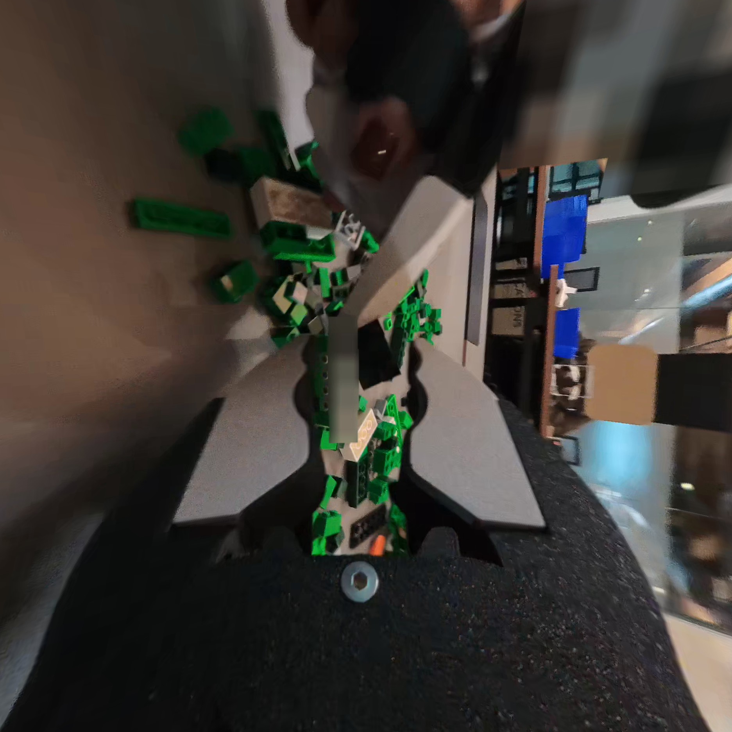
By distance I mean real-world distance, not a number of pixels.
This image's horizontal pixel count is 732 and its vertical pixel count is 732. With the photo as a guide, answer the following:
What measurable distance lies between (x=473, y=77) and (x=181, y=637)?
0.448 feet

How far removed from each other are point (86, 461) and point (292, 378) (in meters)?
0.06

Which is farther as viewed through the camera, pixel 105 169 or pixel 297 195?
pixel 297 195

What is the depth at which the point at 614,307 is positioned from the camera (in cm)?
322.1

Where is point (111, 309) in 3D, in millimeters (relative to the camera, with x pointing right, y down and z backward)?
(-74, -16, -91)

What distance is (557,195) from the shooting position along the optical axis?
2.12 m

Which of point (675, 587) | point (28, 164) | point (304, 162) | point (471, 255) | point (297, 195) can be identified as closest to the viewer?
point (28, 164)

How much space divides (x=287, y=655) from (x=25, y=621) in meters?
0.09

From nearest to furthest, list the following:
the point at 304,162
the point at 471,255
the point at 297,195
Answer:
1. the point at 297,195
2. the point at 304,162
3. the point at 471,255

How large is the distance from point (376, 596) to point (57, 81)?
13.8cm

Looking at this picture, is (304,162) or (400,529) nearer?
(304,162)

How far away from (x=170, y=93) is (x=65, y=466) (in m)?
0.12

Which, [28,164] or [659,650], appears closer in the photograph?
[659,650]

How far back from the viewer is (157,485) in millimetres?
67

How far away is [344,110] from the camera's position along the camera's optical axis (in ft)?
0.31

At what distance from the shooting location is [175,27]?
0.10 metres

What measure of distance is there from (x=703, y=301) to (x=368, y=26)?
4.35 metres

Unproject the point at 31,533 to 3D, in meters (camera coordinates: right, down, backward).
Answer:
(-0.084, 0.042, -0.079)

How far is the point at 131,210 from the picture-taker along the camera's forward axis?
93 millimetres

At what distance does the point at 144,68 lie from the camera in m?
0.10

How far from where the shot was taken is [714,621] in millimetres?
2772

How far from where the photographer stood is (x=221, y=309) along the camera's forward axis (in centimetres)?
12.2

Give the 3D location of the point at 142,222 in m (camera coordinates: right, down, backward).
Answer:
(-0.066, -0.042, -0.092)
